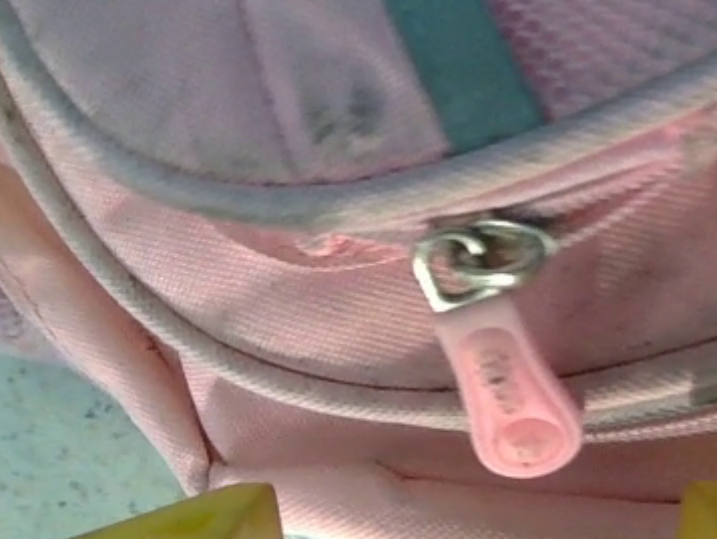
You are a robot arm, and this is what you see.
please estimate depth for point column 705, row 37
Roughly is fine. about 3 in
How far into the scene is point column 603, row 369, counting from the camera? Roughly is fine. about 4 in
Estimate the true distance between point column 45, row 274 and point column 603, row 369. Roughly is fine. about 4 in
In terms of distance from the camera, does point column 125, row 527 exceed point column 394, row 419? no
Between point column 45, row 274 and point column 310, row 367, which is further from where the shot was taken? point column 45, row 274
How far does point column 223, row 113 lie from the point of view of this shot? Roughly is fine. about 4 in
